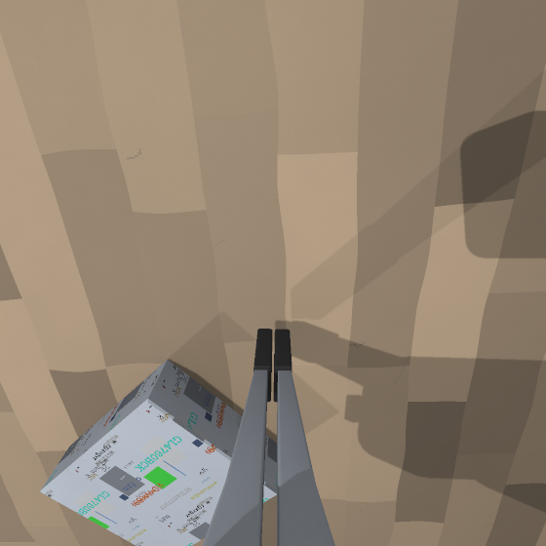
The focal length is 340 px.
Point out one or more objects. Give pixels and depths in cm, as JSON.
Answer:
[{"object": "box", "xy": [155, 462], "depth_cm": 14.4}]

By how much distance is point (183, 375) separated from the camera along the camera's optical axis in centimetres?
15.3

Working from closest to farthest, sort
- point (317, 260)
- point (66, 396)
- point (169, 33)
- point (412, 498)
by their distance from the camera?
1. point (169, 33)
2. point (317, 260)
3. point (66, 396)
4. point (412, 498)

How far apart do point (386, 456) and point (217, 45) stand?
0.192 meters

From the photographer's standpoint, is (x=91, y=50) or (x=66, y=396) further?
(x=66, y=396)

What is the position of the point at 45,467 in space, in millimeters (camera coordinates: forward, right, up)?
(186, -124, -106)

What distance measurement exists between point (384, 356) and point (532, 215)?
0.077 m

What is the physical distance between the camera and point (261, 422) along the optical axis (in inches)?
3.52

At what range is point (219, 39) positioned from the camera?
0.341 feet

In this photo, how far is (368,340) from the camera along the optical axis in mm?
146

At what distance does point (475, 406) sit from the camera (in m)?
0.158

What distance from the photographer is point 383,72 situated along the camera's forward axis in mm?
106

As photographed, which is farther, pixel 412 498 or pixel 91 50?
pixel 412 498

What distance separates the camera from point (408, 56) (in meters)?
0.104

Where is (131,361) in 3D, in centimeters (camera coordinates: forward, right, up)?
(15.5, -6.4, -4.0)

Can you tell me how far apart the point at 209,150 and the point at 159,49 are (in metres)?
0.032

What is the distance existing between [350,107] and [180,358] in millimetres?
121

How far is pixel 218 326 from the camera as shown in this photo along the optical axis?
0.477 feet
